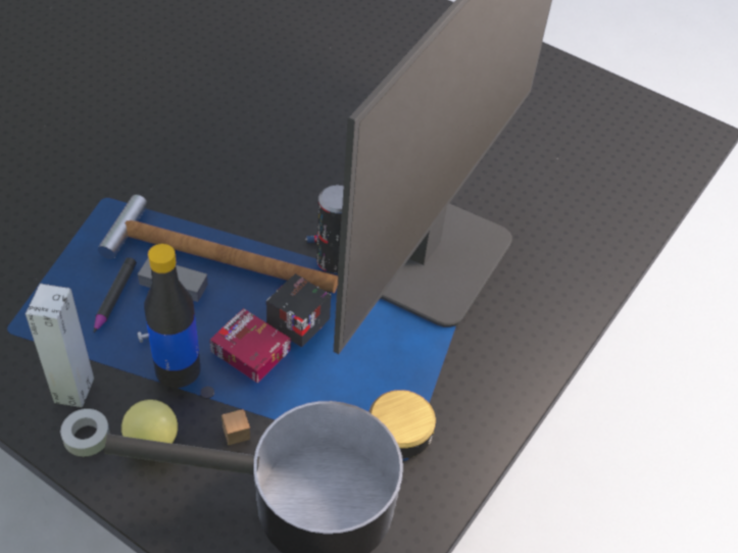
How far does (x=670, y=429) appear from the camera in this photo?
80.51 inches

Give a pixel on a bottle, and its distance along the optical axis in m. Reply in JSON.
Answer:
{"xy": [170, 321], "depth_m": 1.182}

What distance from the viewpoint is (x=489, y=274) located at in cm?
143.9

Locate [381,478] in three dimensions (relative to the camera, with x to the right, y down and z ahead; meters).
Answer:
(0.015, 0.249, 1.218)

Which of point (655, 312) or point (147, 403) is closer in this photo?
point (147, 403)

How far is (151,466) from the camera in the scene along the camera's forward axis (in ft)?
3.97

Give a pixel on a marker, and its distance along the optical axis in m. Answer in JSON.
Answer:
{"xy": [114, 292], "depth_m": 1.363}

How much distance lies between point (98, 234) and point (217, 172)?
0.708 ft

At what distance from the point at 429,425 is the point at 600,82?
0.83 m

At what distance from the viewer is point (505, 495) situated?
6.300 feet

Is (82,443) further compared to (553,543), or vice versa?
(553,543)

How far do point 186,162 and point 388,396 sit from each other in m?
0.55

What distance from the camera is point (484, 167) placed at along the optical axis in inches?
63.06

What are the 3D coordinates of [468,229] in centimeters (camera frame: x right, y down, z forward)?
(15.0, -7.2, 149.5)

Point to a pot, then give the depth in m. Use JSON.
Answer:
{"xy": [307, 479], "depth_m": 1.210}

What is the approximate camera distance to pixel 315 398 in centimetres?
129.1

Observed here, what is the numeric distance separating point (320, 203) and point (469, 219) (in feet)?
0.90

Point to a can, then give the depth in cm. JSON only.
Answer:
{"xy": [406, 419], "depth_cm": 123.7}

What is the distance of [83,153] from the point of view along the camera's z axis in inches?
61.53

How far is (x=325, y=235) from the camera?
4.506 feet
